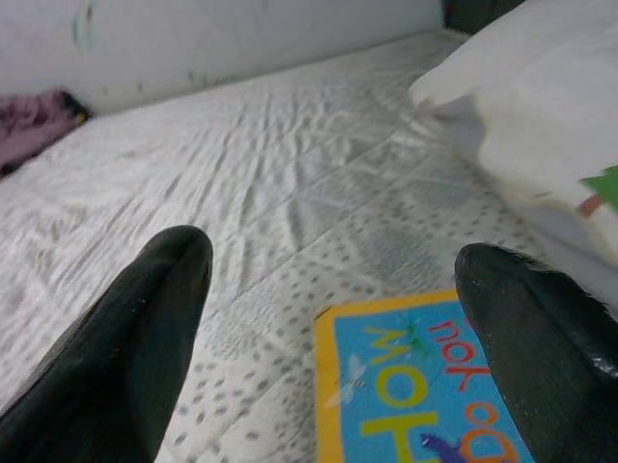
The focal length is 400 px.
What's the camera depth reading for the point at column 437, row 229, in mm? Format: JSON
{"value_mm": 401}

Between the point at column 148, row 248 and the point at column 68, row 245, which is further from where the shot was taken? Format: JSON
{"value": "point at column 68, row 245"}

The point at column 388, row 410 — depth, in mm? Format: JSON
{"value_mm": 246}

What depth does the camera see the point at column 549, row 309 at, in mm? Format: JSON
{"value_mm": 67}

